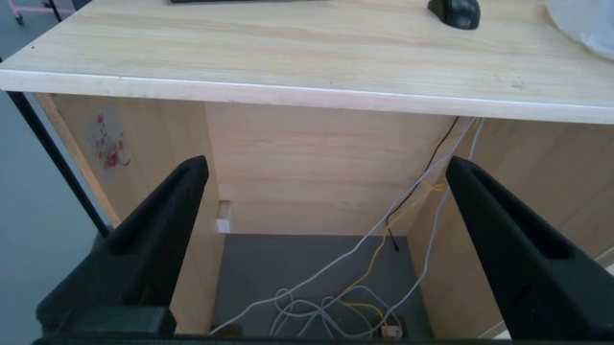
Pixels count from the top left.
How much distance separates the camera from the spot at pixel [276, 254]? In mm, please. 1203
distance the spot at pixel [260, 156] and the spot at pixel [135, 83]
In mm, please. 718
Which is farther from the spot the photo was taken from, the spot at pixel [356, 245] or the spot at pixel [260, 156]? spot at pixel [356, 245]
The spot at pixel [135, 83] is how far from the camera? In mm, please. 246
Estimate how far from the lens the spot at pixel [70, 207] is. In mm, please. 1225
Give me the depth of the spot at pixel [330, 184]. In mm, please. 1068
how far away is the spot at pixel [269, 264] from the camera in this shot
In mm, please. 1180
